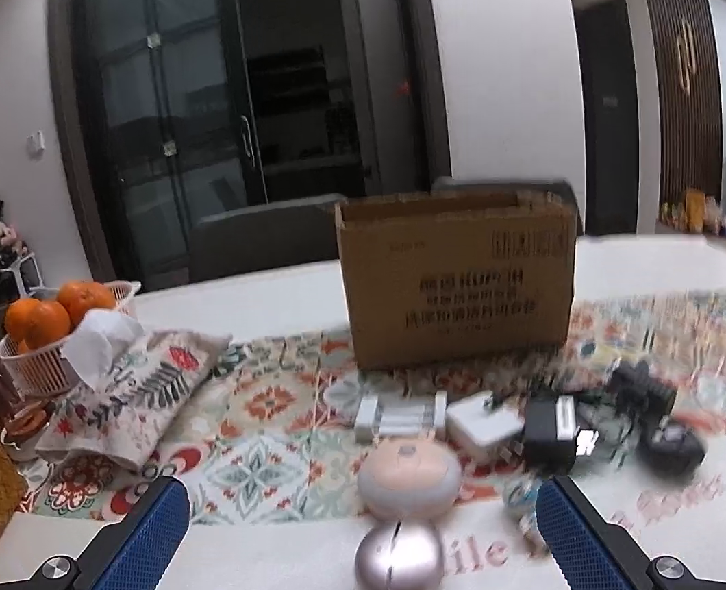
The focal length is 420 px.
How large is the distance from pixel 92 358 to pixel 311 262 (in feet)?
1.807

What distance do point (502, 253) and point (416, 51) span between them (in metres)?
1.382

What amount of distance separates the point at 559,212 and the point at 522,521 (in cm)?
27.4

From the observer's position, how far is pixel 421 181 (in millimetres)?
1711

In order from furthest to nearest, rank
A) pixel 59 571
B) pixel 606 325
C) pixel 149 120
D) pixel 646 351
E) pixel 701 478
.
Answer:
1. pixel 149 120
2. pixel 606 325
3. pixel 646 351
4. pixel 701 478
5. pixel 59 571

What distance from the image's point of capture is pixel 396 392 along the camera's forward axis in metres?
0.384

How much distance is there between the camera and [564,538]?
0.081 metres

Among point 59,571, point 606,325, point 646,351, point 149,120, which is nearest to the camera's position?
point 59,571

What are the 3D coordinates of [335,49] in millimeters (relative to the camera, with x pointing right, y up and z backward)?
(-134, 1266, -1894)

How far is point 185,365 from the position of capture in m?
0.404

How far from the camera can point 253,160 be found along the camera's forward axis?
62.32 inches

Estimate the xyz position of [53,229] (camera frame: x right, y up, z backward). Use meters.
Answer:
(-1.364, 0.348, -1.497)

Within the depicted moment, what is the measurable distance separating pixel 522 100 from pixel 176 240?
1.522 meters

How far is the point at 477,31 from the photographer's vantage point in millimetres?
1321

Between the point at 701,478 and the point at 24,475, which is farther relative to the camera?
the point at 24,475

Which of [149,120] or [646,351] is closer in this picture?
[646,351]

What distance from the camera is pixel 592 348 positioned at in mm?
413

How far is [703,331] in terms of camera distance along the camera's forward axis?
0.414 m

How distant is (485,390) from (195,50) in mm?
1692

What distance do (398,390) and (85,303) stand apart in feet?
1.372

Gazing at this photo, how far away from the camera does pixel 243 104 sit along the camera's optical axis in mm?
1499

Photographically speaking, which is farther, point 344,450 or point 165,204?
point 165,204

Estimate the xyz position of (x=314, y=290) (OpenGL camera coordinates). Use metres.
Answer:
(-0.076, 0.008, -0.666)
